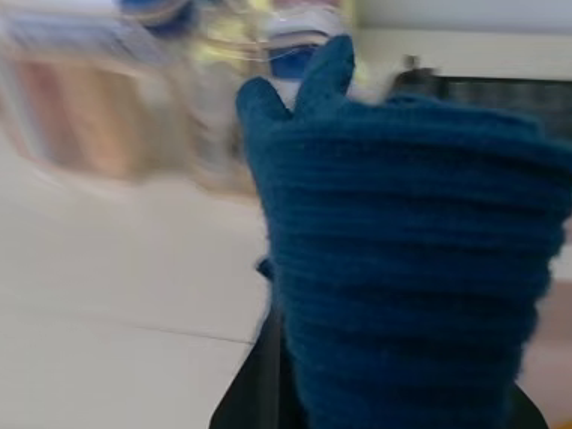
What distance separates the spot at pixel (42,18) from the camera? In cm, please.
It's roughly 34.5 cm from the lens.
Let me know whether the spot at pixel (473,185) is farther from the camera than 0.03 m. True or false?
true
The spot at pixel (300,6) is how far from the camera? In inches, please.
It's 14.5 in away.
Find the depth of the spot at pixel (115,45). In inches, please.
I'd estimate 13.2 in.
